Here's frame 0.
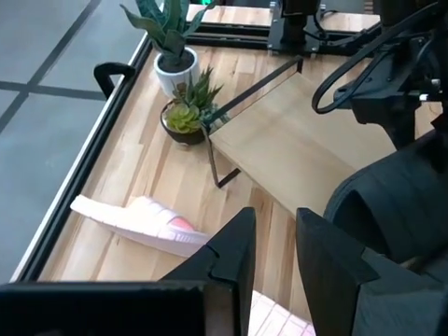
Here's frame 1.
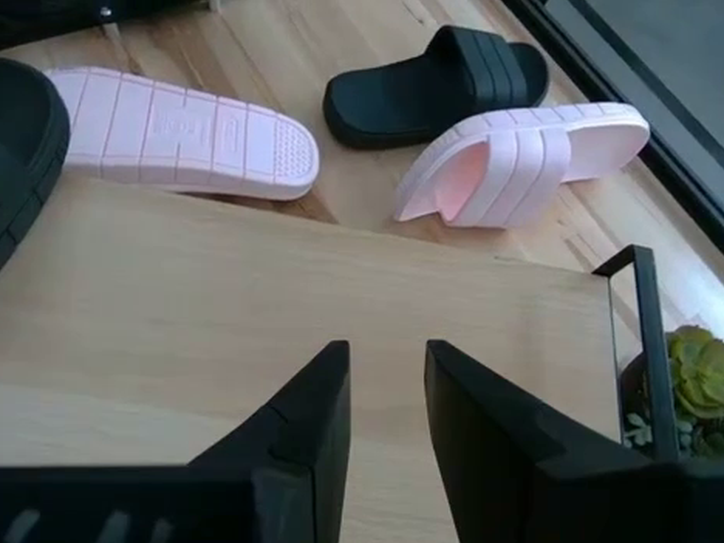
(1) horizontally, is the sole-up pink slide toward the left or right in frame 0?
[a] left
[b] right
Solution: a
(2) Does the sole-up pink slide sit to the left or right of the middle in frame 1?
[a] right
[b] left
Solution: a
